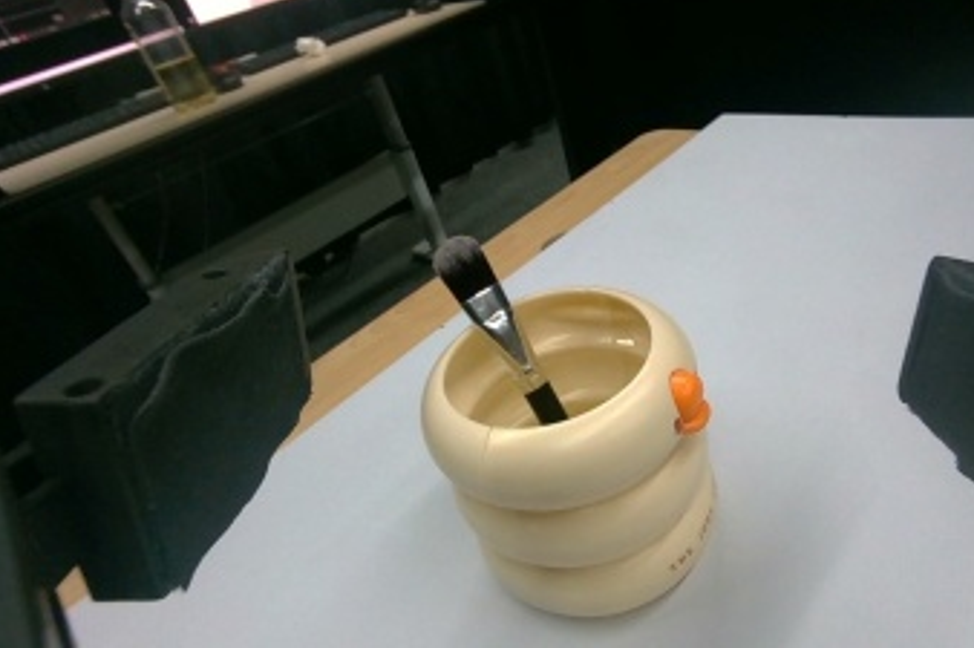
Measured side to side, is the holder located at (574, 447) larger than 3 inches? yes
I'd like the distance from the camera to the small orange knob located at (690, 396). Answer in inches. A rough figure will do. roughly 8 inches
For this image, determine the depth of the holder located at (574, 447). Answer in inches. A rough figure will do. roughly 8 inches
